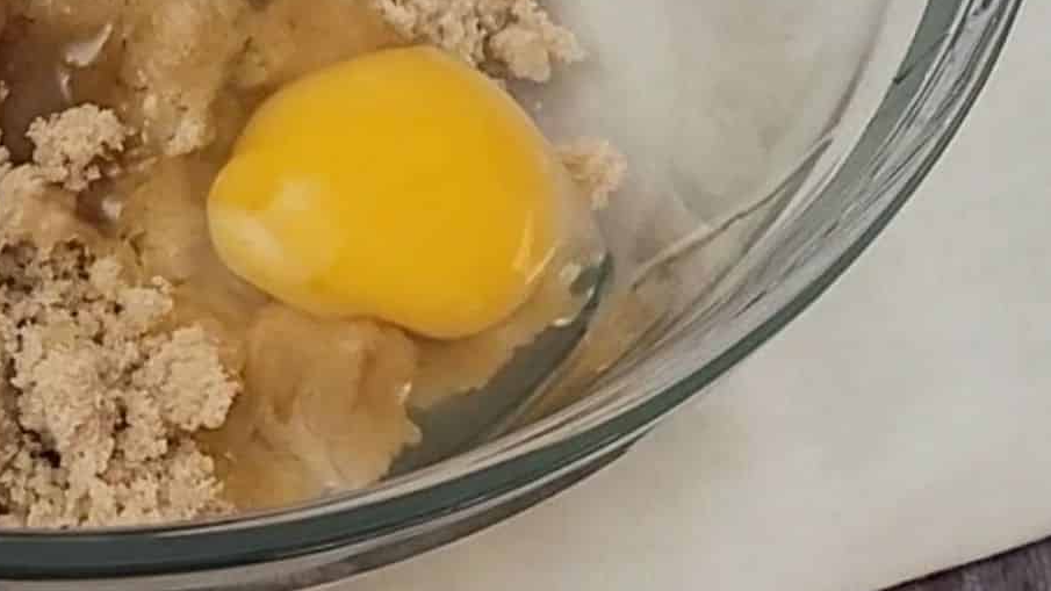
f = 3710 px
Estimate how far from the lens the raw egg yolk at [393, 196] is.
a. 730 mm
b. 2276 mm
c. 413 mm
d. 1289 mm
c
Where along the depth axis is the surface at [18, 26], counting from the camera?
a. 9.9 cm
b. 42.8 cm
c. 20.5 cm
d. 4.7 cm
b
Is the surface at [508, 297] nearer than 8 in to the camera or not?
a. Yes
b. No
b
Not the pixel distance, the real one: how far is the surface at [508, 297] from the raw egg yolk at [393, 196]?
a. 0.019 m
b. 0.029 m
a
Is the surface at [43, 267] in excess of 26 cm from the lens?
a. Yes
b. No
a
